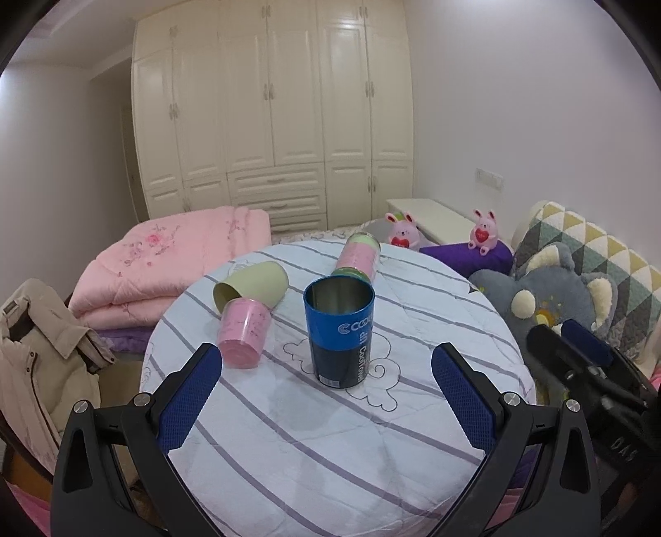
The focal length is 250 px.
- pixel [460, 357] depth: 9 cm.
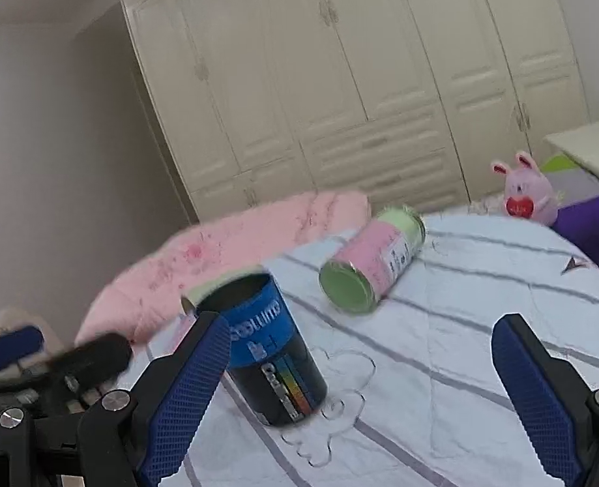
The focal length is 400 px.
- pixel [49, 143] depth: 252 cm.
